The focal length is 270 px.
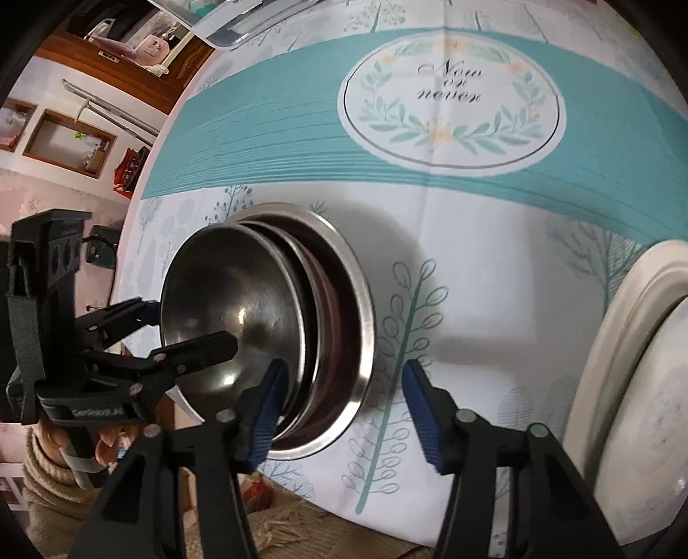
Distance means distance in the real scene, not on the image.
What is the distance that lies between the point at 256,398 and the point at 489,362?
0.125 metres

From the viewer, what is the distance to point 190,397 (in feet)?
0.434

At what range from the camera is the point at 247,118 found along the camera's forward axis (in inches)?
9.63

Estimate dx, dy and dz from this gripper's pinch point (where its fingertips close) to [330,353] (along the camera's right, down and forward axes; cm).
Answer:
(-0.8, -1.2, -1.9)

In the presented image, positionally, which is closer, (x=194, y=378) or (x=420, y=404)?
(x=420, y=404)

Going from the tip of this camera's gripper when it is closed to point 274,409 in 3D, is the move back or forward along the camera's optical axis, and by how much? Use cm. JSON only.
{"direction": "back", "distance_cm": 3.6}

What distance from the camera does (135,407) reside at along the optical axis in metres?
0.082

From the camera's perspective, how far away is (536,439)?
5.7 centimetres

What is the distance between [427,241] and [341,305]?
74 mm

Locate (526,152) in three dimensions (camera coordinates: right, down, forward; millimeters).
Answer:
(126, -99, 129)

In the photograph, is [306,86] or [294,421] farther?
[306,86]

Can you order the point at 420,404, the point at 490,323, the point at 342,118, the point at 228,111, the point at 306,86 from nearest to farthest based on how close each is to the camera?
the point at 420,404
the point at 490,323
the point at 342,118
the point at 306,86
the point at 228,111

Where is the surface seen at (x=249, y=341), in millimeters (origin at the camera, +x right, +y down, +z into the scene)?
(-54, 26, 142)

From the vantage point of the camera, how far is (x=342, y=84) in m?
0.195

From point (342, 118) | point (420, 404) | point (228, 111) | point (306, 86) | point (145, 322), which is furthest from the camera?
point (228, 111)

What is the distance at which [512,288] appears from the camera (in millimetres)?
131

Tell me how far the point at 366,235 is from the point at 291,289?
0.275ft

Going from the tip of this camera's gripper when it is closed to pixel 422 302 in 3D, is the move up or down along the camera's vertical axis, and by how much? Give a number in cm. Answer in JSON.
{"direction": "up", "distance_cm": 3.3}

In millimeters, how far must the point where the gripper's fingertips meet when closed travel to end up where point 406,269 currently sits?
71

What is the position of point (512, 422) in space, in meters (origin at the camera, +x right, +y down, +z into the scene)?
(0.101, 0.076, 0.122)

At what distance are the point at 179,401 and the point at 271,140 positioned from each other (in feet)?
0.995

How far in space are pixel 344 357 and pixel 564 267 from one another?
5.54 inches

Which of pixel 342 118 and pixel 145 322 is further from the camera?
pixel 342 118

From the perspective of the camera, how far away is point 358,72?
0.189 metres

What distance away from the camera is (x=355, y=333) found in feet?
0.384

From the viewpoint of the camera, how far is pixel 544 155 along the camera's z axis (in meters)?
0.123

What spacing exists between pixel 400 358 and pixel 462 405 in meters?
0.049
